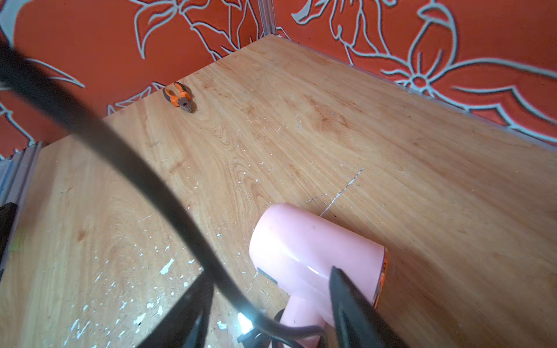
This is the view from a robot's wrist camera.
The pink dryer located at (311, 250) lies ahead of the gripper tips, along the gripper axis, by 5.7cm.
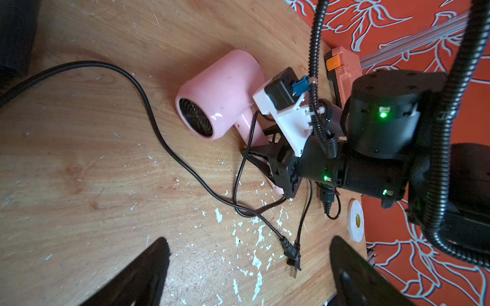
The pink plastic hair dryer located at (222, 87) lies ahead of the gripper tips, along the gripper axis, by 14.4cm.
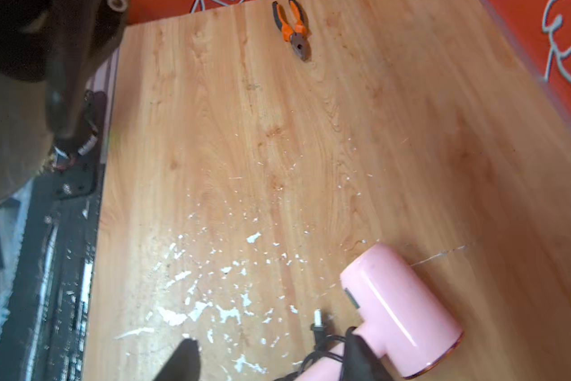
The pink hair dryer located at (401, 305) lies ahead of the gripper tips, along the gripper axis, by 15.7cm.
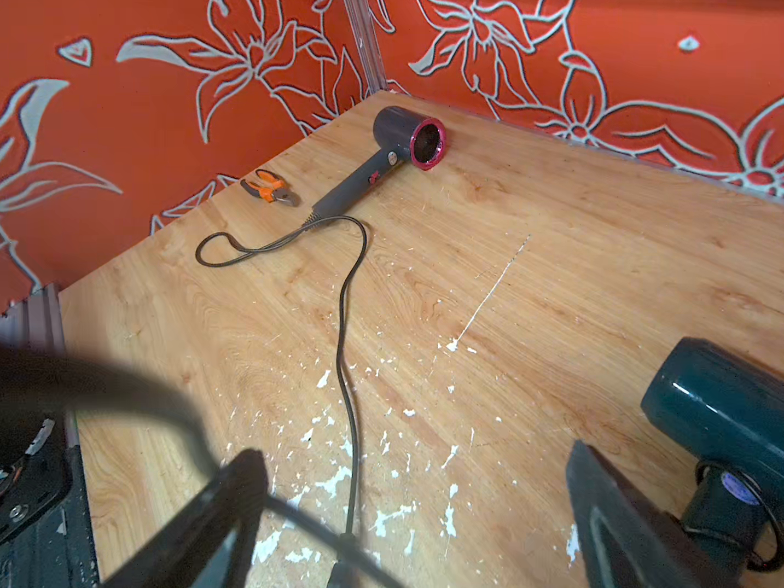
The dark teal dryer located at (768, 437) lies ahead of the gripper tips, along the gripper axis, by 9.4cm.
